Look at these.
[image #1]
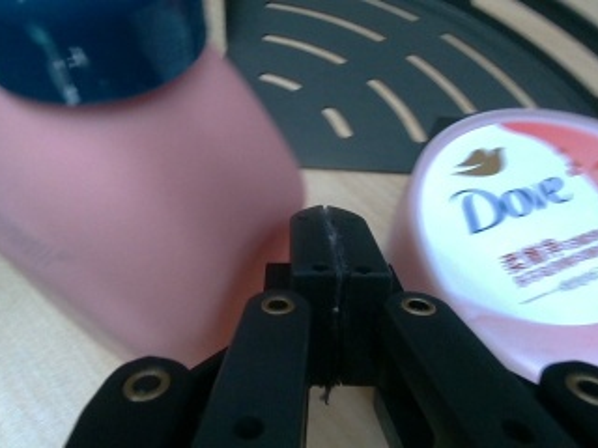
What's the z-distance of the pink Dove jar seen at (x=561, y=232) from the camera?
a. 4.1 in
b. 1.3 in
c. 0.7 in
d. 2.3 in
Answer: a.
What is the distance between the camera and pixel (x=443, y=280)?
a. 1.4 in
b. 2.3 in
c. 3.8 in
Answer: c.
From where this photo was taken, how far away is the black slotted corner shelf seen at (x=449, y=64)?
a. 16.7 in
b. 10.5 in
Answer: b.
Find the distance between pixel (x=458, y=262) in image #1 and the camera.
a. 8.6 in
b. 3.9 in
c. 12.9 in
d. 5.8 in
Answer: b.
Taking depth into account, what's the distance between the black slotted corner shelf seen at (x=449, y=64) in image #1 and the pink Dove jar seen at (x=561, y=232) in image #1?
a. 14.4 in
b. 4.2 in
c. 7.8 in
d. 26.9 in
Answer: c.
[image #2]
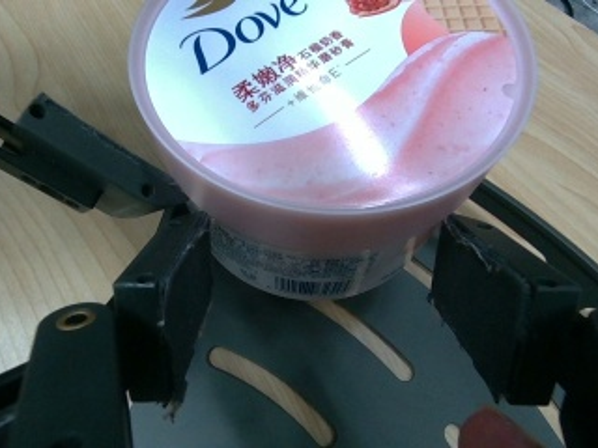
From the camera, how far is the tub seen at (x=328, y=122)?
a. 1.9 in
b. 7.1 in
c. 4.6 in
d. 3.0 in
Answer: d.
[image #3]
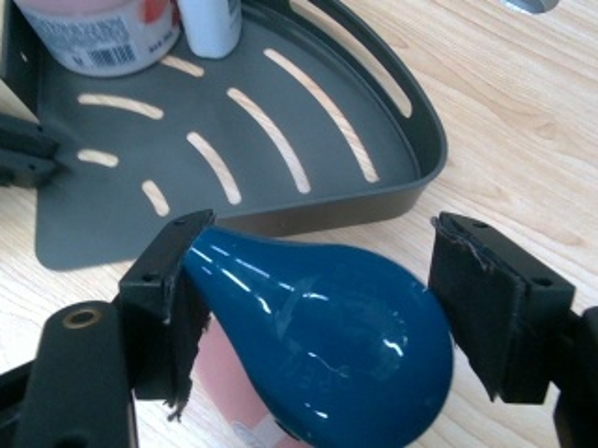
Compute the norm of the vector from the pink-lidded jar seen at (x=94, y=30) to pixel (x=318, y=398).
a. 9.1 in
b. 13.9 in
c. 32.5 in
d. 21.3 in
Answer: a.
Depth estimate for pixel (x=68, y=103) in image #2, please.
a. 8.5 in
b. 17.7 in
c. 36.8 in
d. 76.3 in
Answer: a.
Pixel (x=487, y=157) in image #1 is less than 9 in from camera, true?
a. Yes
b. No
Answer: a.
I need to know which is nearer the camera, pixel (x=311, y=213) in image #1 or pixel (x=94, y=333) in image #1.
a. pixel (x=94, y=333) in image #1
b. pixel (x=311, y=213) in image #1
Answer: b.
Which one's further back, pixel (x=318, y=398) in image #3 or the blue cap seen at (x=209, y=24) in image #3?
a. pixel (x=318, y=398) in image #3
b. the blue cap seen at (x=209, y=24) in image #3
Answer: b.
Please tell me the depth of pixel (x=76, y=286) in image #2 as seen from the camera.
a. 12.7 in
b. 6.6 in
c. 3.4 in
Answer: b.
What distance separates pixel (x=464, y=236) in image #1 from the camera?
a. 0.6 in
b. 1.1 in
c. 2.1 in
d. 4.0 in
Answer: d.
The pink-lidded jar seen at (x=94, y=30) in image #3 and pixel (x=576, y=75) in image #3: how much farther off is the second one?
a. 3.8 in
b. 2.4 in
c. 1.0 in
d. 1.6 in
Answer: b.
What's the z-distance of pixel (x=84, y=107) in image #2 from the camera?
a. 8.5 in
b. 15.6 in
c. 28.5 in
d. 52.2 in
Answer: a.
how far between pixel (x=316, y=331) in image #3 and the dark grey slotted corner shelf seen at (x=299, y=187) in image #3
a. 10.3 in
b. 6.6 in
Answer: b.
